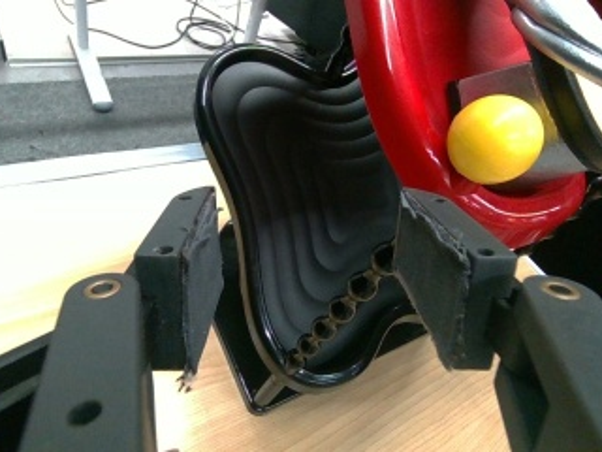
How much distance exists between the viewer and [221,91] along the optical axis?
1.126ft

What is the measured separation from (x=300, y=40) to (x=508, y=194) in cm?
232.0

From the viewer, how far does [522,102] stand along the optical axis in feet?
0.47

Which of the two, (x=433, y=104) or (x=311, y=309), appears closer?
(x=433, y=104)

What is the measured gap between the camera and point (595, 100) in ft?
0.48

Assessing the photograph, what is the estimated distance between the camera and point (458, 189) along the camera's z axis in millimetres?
163

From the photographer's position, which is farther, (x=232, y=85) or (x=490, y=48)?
(x=232, y=85)

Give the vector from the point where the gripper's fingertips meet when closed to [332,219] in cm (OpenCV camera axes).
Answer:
(2.4, -0.8, 27.3)

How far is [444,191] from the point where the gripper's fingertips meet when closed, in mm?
75

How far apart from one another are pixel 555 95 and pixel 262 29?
232.9 centimetres

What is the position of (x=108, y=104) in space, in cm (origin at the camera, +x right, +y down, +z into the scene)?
(-69.4, -43.7, 143.2)

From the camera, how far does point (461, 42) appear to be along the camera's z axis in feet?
0.65

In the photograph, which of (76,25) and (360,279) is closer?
(360,279)

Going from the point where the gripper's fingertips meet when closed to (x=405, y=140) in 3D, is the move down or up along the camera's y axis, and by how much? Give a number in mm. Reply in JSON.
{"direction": "up", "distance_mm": 36}

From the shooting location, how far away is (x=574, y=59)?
4.93 inches

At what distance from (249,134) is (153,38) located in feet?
5.83

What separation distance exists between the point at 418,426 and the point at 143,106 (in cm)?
147.3

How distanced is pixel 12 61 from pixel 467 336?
1844 millimetres

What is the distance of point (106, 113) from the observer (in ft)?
4.72

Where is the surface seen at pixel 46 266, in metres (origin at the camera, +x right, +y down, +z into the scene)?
(-0.261, 0.041, 0.404)

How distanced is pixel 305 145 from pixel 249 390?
0.790 ft

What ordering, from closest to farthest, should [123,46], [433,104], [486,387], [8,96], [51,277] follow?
[433,104]
[51,277]
[486,387]
[8,96]
[123,46]

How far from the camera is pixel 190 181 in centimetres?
53.9

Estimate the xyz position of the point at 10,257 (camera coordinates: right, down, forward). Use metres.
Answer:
(-0.294, 0.031, 0.397)

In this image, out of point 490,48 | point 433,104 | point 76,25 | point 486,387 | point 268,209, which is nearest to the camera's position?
point 433,104

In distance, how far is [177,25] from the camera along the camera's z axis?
1.96m

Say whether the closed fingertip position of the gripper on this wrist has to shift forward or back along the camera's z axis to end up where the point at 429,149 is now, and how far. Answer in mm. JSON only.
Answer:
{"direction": "forward", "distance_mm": 50}
